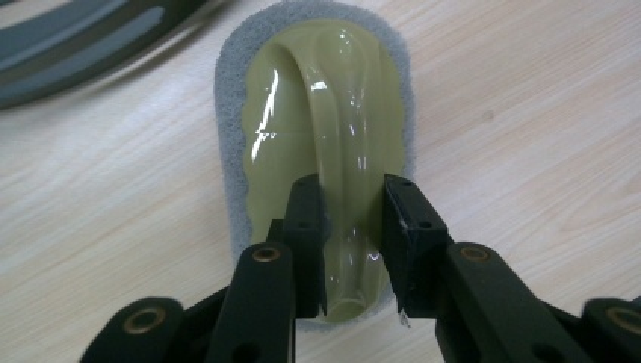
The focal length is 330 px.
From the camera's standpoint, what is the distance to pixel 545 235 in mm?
183

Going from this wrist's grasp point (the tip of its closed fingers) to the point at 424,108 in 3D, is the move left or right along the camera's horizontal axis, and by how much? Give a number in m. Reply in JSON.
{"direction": "right", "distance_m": 0.040}

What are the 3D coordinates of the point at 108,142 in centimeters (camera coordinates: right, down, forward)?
(-9.0, -1.7, 13.8)

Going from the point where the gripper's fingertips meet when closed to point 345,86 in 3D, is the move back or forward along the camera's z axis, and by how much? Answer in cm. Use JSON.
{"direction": "back", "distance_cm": 1.8}

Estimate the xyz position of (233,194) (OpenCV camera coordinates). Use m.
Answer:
(-0.040, 0.006, 0.150)

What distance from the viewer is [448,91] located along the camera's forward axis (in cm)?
15.7

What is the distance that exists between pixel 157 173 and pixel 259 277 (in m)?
0.103

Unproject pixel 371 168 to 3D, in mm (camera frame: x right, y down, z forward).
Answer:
(15, -4, 98)

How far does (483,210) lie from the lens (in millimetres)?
174

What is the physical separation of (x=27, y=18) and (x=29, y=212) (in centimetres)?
7.8

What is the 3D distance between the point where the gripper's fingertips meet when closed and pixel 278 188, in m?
0.026

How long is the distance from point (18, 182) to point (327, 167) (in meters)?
0.135

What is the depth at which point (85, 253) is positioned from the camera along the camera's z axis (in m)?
0.147

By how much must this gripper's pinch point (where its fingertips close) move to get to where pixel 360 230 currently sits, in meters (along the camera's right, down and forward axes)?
(0.003, 0.008, -0.012)

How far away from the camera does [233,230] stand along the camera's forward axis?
15.4 centimetres

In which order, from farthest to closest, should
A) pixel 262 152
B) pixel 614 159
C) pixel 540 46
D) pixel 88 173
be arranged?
pixel 614 159, pixel 540 46, pixel 88 173, pixel 262 152

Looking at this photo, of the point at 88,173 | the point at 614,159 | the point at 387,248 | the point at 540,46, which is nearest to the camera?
the point at 387,248

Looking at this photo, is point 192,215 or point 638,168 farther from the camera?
point 638,168

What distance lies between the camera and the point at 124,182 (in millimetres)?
143

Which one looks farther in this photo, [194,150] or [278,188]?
[194,150]

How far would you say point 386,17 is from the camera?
0.146m

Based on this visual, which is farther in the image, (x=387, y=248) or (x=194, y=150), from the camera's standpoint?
(x=194, y=150)

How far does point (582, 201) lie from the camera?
18.3 centimetres

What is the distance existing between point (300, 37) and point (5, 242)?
6.03 inches

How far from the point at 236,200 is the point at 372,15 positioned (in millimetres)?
103

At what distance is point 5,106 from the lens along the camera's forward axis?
0.126 meters

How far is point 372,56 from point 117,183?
11.9 cm
